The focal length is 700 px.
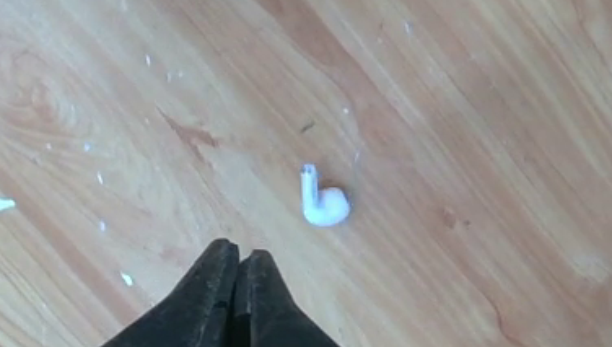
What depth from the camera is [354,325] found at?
31.2cm

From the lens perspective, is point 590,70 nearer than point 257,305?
No

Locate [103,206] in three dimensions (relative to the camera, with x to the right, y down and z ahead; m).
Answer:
(-0.087, 0.014, 0.295)

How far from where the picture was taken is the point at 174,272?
11.95 inches

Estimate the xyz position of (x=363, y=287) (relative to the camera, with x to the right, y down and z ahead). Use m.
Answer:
(0.025, 0.050, 0.308)

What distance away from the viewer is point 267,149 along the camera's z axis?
0.290 m

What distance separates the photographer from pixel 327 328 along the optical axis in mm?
313

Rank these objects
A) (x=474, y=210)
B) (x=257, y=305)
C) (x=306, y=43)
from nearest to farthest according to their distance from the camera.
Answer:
(x=257, y=305) < (x=306, y=43) < (x=474, y=210)

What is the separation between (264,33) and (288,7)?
0.046 ft

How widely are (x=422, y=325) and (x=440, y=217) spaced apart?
0.050 meters

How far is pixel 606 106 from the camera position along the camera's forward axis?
290mm

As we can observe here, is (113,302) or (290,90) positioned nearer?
(290,90)

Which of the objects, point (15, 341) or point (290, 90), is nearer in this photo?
point (290, 90)

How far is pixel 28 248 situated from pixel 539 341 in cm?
23.0

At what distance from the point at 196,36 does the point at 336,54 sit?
0.056 meters

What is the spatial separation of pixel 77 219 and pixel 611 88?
228 mm

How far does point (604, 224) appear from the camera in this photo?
30.3cm

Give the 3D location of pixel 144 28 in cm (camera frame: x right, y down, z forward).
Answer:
(-6.5, -5.8, 27.6)

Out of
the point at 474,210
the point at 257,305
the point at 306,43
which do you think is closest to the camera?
the point at 257,305

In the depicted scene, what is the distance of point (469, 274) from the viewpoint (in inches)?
12.10

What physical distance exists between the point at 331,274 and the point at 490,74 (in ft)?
0.351

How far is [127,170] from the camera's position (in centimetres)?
29.1

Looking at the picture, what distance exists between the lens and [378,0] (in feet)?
0.906
